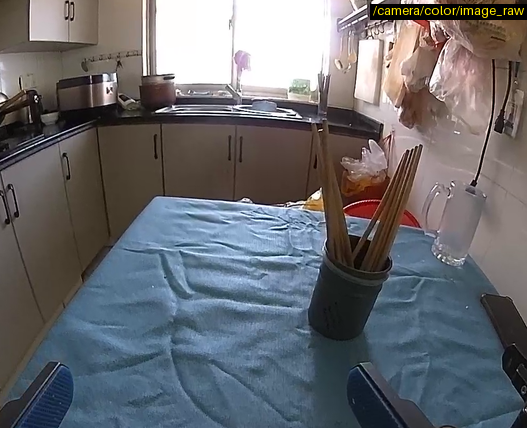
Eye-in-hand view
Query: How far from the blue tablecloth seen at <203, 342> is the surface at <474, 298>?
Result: 47.3cm
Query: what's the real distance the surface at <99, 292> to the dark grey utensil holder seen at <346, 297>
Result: 31.0cm
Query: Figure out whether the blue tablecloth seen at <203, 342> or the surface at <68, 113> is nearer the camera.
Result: The blue tablecloth seen at <203, 342>
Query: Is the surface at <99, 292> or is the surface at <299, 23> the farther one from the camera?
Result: The surface at <299, 23>
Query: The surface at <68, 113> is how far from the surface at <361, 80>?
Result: 161.8cm
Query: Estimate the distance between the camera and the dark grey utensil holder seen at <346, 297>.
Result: 33.6cm
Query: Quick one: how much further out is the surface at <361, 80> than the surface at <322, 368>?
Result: 137.9cm
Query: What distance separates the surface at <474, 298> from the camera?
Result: 47.9cm
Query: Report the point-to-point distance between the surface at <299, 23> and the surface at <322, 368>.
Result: 212.1cm
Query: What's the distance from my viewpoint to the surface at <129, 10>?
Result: 172.0cm
